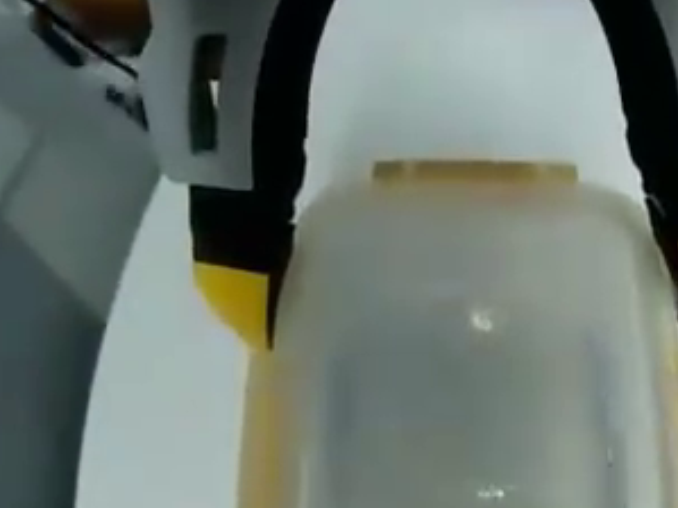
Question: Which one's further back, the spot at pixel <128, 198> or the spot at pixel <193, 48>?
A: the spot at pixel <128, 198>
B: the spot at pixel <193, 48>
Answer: A

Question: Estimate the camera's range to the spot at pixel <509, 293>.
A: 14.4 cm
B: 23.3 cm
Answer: A

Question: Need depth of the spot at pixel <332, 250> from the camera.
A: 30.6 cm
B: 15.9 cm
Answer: B

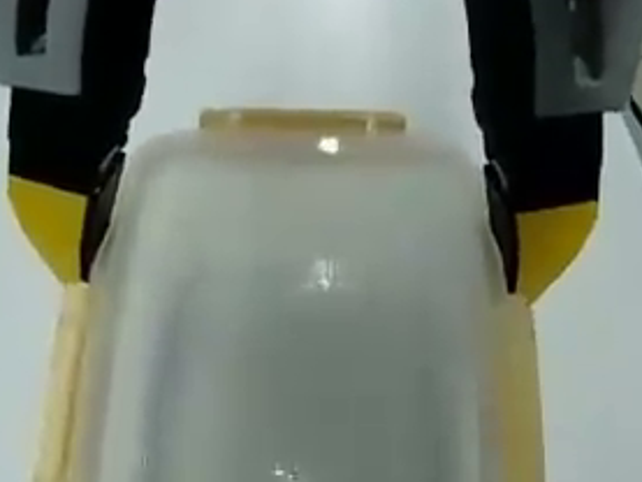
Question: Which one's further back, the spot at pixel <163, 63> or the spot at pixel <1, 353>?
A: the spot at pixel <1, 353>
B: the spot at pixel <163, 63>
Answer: B

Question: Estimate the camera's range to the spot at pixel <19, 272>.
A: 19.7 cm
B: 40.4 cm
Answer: A

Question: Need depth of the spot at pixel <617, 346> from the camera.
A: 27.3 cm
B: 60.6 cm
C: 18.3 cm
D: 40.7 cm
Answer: C

